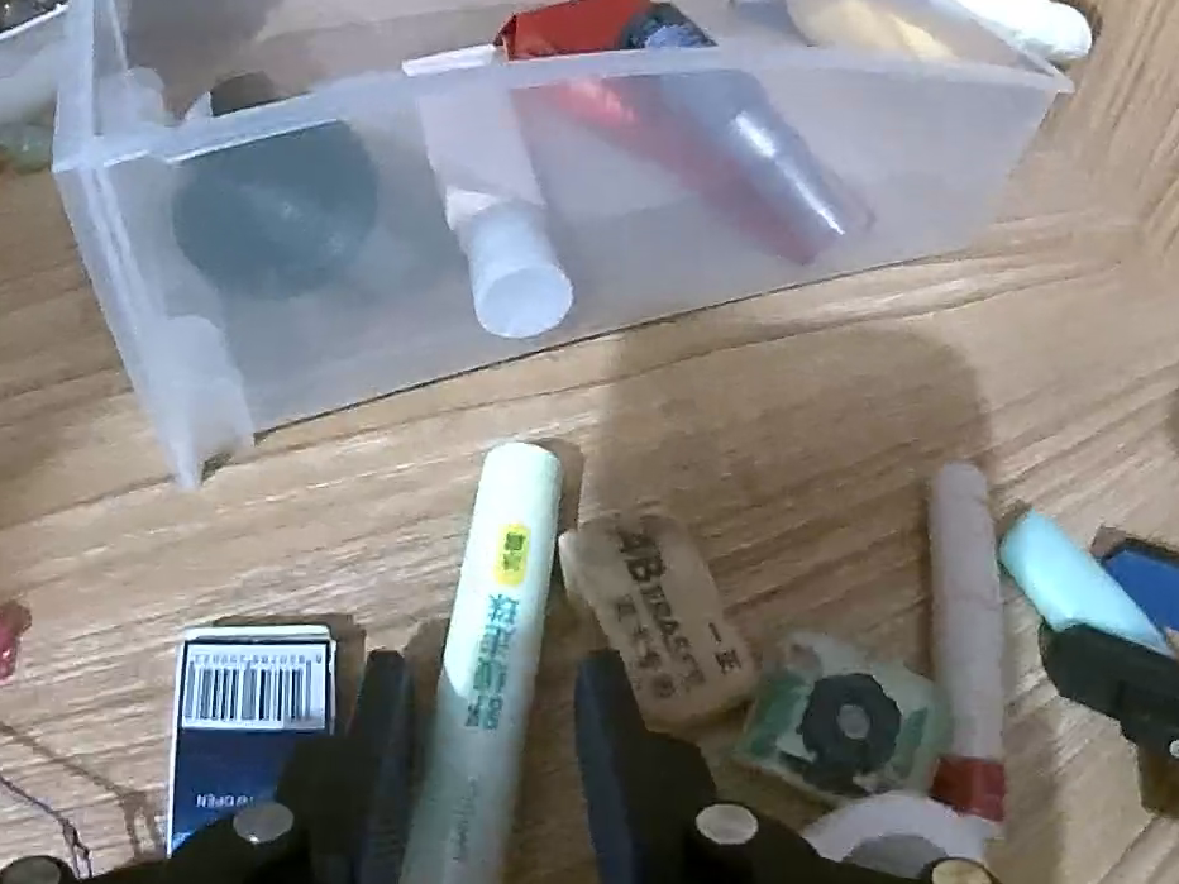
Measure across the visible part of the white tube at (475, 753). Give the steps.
Physical size ≈ 1.4 cm
Opposite edges: (427, 746), (519, 761)
Size in the image = √((519 − 427)² + (761 − 746)²) = 93 px
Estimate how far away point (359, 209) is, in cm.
11.7
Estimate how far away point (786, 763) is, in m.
0.114
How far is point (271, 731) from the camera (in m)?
0.116
